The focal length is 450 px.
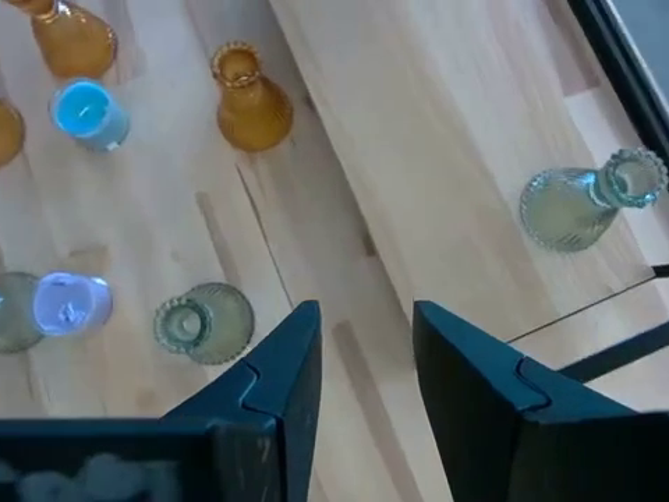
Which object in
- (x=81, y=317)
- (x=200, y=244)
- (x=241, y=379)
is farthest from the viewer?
(x=200, y=244)

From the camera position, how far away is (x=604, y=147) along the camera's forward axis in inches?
16.84

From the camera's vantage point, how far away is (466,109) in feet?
1.268

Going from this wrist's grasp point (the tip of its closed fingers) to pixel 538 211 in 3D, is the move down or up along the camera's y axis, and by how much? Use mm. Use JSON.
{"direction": "up", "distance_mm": 50}

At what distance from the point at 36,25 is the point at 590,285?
1.673ft

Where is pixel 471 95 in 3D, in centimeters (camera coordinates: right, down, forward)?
(11.8, -13.4, 38.9)

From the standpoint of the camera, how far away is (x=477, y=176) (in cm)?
37.6

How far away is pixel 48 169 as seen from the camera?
416mm

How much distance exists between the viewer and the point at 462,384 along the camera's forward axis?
0.256 feet

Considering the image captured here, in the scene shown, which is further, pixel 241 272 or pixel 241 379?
pixel 241 272

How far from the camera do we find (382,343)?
39.9 centimetres

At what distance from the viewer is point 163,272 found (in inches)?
15.89

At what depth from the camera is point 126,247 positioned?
1.333 feet

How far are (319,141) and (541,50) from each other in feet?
0.700

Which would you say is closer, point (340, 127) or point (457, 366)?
point (457, 366)

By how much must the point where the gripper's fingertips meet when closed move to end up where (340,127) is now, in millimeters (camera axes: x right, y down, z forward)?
(-5, -122, 272)

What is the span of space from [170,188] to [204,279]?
0.296ft

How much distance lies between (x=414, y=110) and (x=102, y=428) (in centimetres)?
38.5

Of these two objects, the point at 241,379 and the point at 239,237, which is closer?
the point at 241,379

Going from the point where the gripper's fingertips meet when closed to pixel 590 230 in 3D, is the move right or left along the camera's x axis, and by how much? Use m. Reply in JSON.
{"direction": "right", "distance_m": 0.185}

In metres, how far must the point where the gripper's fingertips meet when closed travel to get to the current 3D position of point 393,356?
0.301

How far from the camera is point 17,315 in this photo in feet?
1.196

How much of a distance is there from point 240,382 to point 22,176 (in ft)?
1.480

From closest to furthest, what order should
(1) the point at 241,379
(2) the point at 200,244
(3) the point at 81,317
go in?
(1) the point at 241,379, (3) the point at 81,317, (2) the point at 200,244

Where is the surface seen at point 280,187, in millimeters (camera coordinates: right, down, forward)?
(-49, -58, 418)

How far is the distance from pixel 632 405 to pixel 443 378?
0.409 metres

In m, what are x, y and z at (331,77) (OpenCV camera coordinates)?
(-0.003, -0.149, 0.388)
